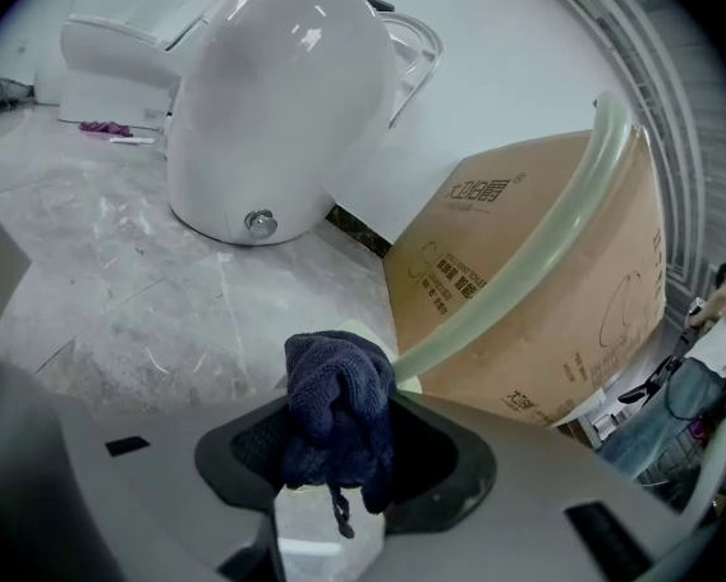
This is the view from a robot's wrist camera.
point (400, 316) range from camera (inches) ... 20
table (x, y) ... Not found.
farther from viewpoint point (249, 155) vs the cloth located at (338, 406) ... point (249, 155)
